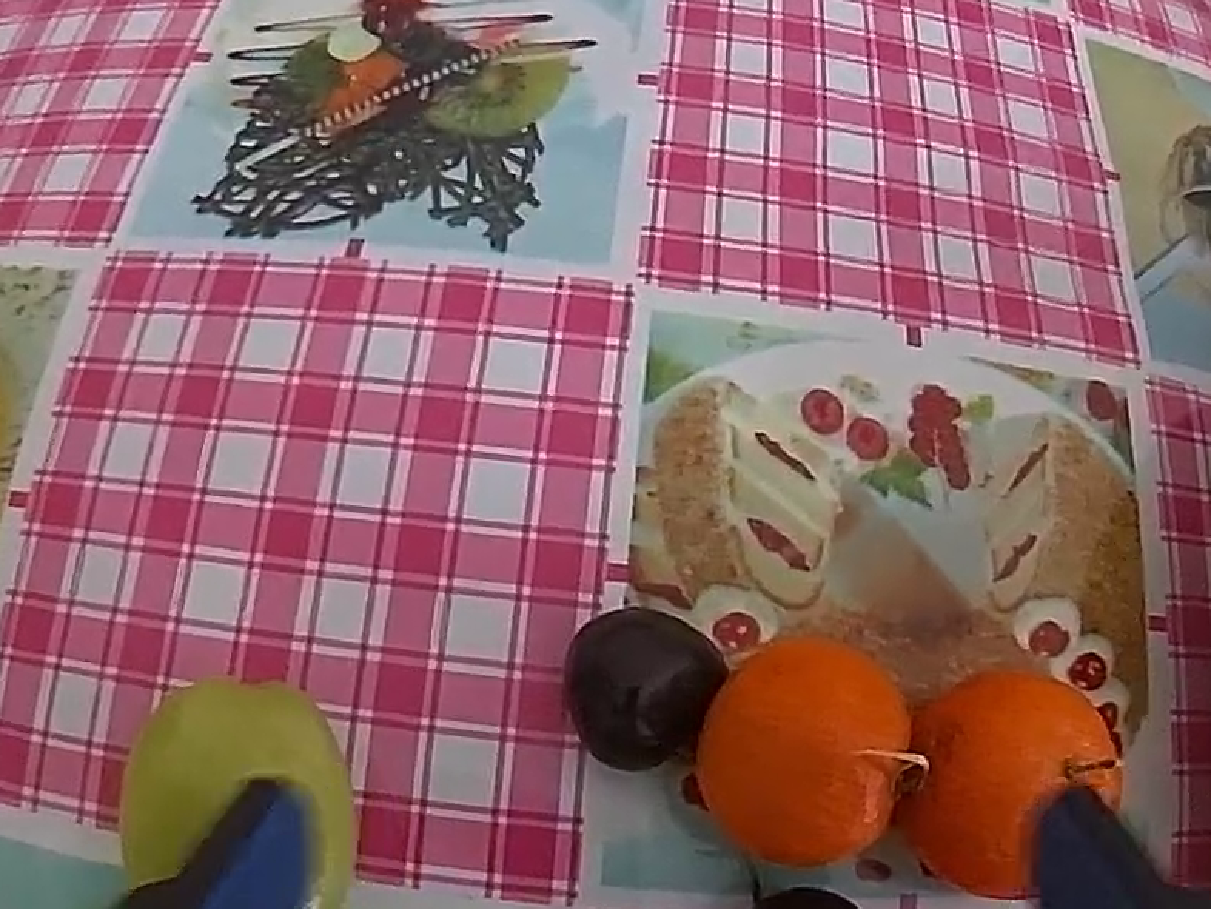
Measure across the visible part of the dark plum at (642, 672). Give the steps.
True size ≈ 2.7 cm
Endpoints: (601, 764), (668, 615)
Size in the image = √((668 − 601)² + (764 − 615)²) = 163 px
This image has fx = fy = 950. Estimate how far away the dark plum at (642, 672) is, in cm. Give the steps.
Depth = focal length × true size ÷ size in the image = 950 × 2.7 ÷ 163 = 15.7 cm
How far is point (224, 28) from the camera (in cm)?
20.5
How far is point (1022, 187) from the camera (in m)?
0.217
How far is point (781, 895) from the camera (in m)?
0.148
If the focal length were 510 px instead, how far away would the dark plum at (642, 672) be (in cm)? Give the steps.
Depth = focal length × true size ÷ size in the image = 510 × 2.7 ÷ 163 = 8.4 cm
